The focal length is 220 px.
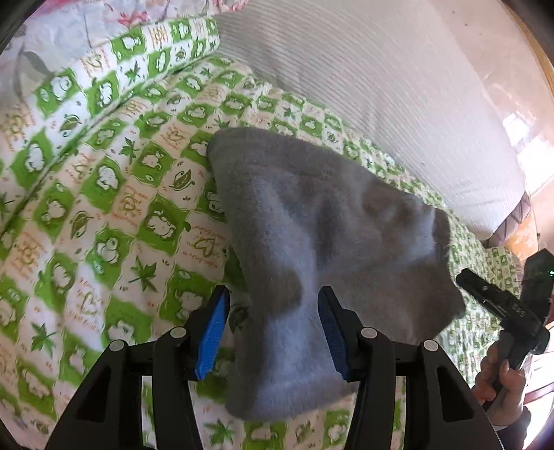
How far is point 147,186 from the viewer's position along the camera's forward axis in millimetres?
164

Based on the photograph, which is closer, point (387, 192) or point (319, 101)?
point (387, 192)

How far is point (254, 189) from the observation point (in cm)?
14.1

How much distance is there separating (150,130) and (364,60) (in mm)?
395

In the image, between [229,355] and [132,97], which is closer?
[229,355]

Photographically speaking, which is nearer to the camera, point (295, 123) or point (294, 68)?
point (295, 123)

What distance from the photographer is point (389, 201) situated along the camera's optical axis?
0.221 meters

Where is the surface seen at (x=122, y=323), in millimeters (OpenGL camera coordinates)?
(-104, -65, -109)

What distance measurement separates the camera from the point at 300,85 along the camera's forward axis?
14.91 inches

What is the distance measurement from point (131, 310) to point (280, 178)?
0.144 metres

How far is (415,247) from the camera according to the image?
213 millimetres

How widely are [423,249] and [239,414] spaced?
25.1cm

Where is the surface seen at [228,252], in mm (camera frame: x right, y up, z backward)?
(-40, -22, -175)

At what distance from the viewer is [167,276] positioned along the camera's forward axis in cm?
14.4

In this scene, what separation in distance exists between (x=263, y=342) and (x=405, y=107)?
0.503 m

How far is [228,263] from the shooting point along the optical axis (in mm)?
171

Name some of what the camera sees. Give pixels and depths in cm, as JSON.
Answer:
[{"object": "folded grey pants", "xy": [321, 242], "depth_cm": 16.0}, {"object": "green-and-white checked quilt", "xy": [109, 214], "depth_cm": 13.7}, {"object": "large white striped bolster", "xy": [365, 86], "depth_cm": 35.5}]

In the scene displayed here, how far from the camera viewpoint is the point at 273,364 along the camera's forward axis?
0.098 metres
